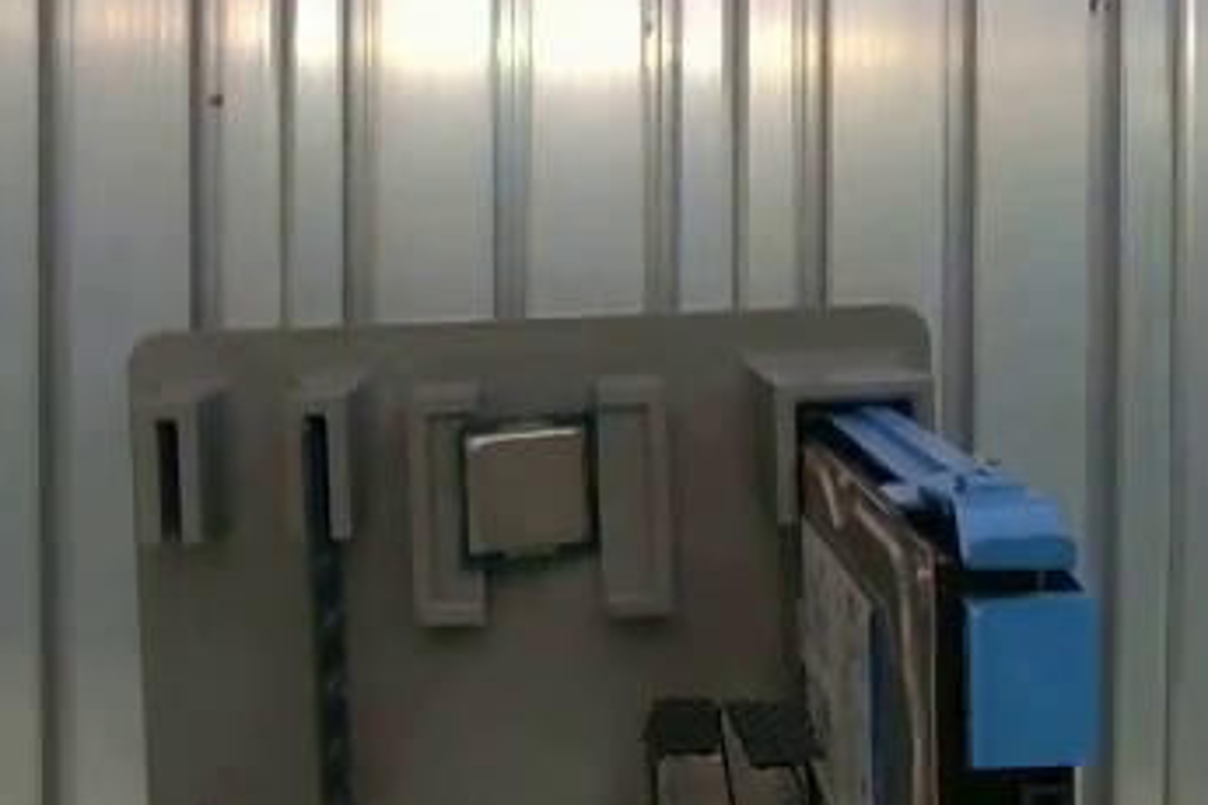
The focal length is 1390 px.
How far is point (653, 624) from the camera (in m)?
0.360
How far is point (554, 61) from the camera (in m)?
0.367
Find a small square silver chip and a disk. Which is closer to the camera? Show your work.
Small square silver chip: at (526, 491), depth ≈ 35.0 cm
Disk: at (877, 610), depth ≈ 25.1 cm
Depths: 25.1 < 35.0
Closer: disk
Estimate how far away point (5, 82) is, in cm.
36.2
